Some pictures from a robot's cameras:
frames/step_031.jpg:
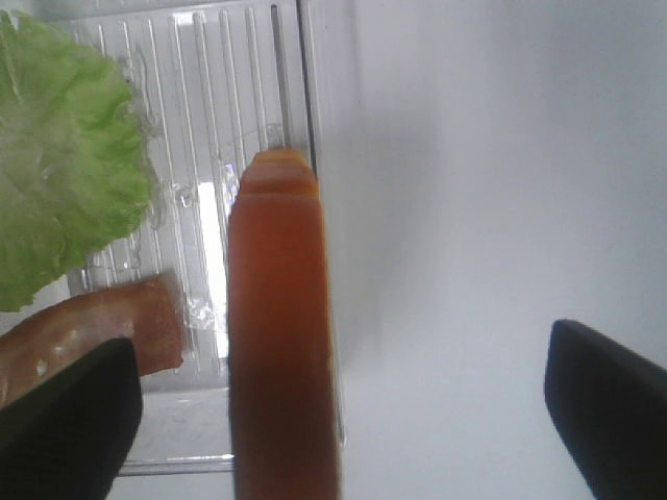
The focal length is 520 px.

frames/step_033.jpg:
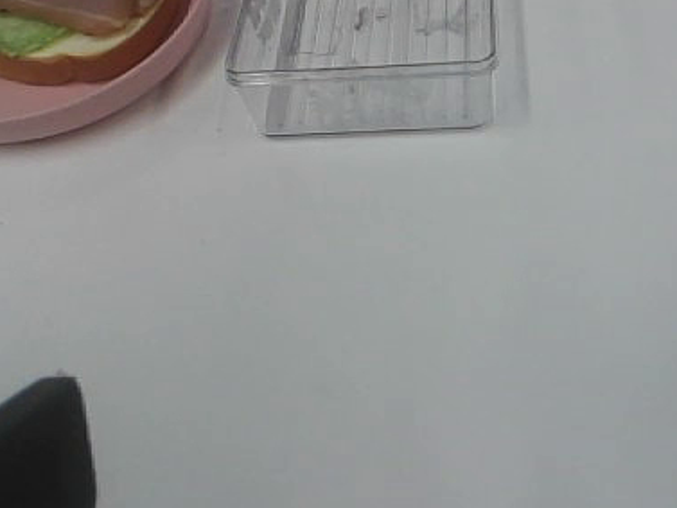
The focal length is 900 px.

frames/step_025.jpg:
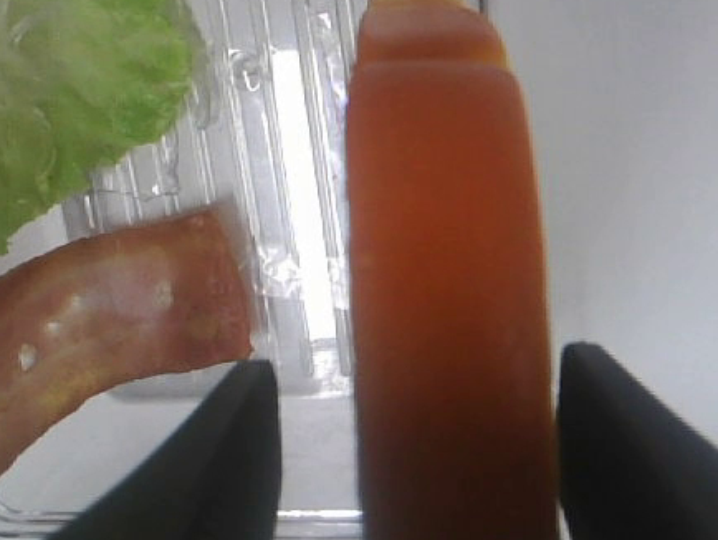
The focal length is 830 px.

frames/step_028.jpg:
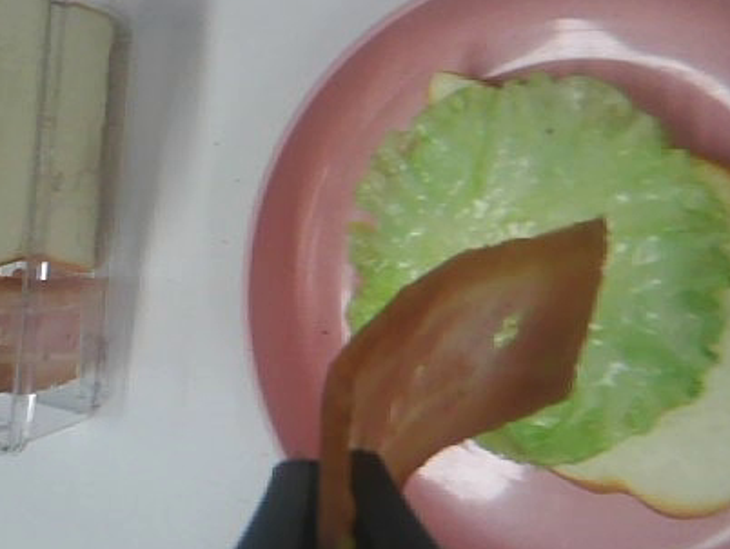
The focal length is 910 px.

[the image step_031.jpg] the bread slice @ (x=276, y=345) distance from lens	3.7 inches.
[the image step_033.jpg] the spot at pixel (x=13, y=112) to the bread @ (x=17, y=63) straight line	1.0 inches.
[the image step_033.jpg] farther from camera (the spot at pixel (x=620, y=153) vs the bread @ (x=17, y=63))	The bread @ (x=17, y=63).
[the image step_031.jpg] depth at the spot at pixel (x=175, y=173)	9.1 inches.
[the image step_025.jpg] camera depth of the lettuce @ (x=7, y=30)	8.0 inches.
